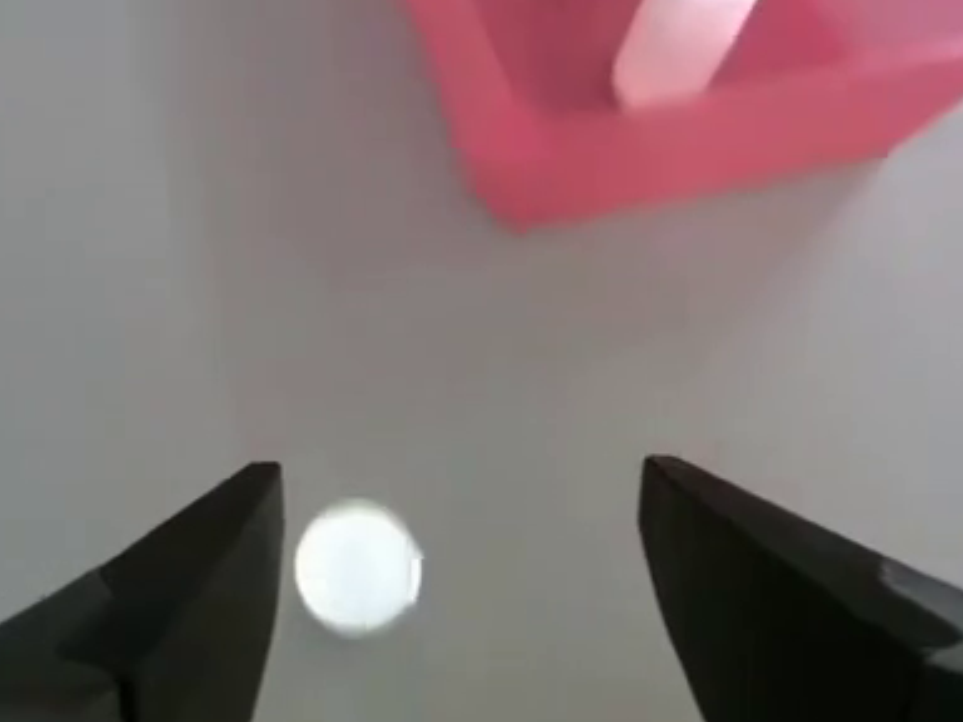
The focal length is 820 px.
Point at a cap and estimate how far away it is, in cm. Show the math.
Pixel: (354, 562)
Opposite edges: (310, 521), (404, 615)
Size in pixels = sqrt((404 - 310)**2 + (615 - 521)**2) = 133 px
Actual size ~ 2.8 cm
Distance from the camera = focal length * actual size / size in pixels = 820 * 2.8 / 133 = 17.3 cm
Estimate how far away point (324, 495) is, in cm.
23.7
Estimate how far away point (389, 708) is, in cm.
21.6
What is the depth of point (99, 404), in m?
0.24
